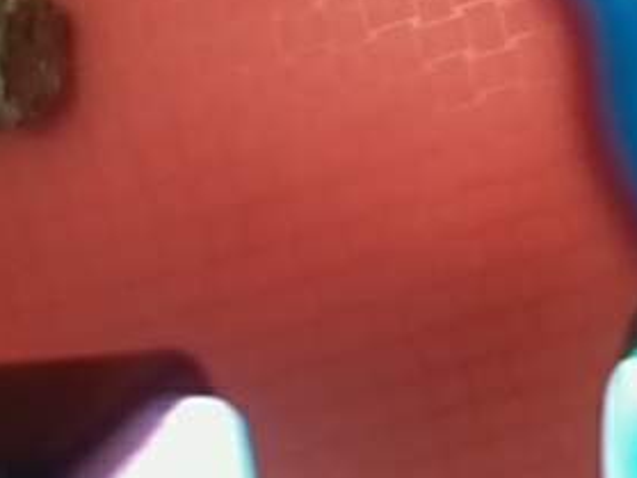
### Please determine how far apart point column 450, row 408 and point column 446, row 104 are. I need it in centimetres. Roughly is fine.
6 centimetres.

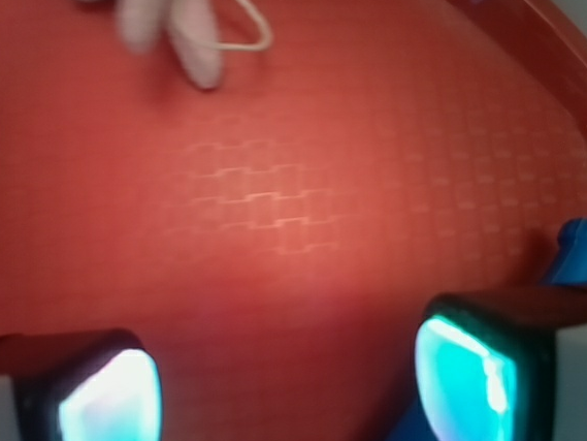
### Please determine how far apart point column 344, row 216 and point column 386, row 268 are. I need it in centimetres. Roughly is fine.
2 centimetres.

